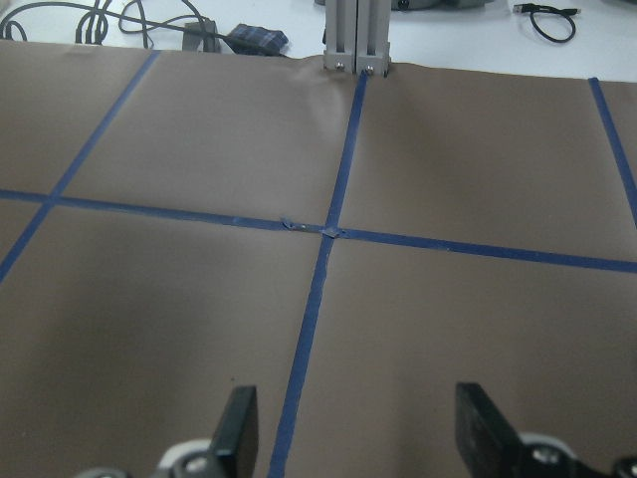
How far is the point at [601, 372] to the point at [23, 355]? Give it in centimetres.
38.6 cm
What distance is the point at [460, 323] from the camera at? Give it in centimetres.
31.8 cm
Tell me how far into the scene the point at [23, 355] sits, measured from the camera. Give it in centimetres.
31.9 cm
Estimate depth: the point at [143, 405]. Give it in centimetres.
29.4 cm
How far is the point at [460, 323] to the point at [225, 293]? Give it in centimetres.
16.8 cm
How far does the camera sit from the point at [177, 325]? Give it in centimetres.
32.7 cm
